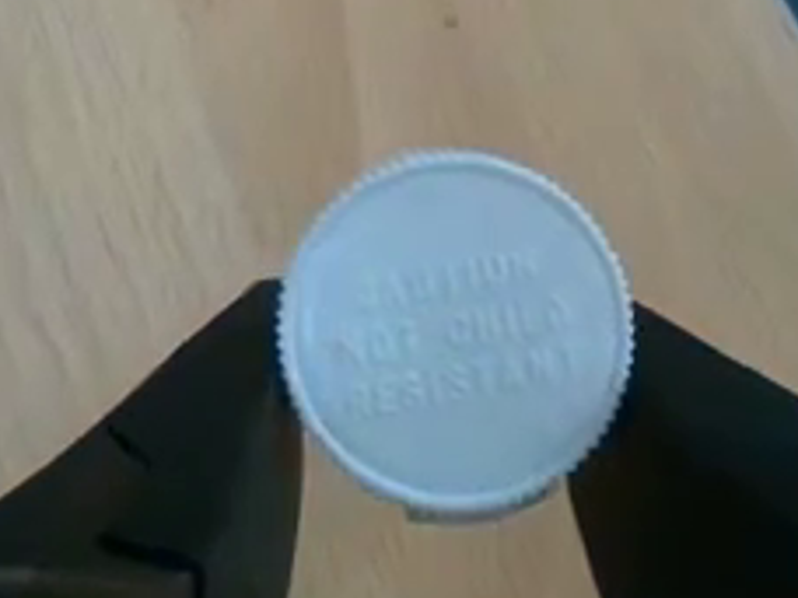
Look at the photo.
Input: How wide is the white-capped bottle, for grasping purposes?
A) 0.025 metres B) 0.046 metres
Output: A) 0.025 metres
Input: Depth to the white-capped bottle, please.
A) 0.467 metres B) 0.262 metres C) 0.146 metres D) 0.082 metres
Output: D) 0.082 metres
